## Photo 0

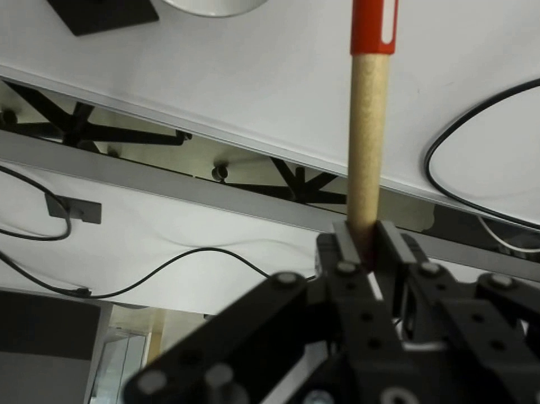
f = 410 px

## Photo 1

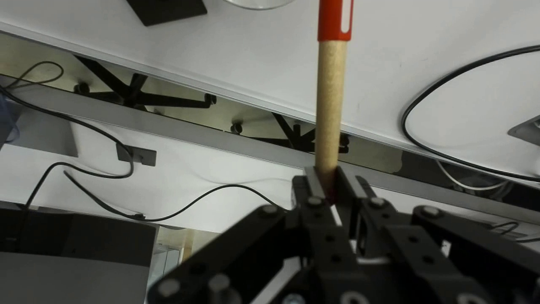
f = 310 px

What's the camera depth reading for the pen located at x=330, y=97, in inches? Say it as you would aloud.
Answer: Six inches
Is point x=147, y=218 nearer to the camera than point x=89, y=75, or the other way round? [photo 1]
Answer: Point x=147, y=218
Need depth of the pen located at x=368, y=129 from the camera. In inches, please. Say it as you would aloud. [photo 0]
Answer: Six inches
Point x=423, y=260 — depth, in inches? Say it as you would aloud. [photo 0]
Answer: Five inches
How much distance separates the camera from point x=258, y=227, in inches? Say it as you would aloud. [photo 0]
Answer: Twenty-six inches
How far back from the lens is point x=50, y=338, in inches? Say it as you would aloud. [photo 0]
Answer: Twenty-three inches
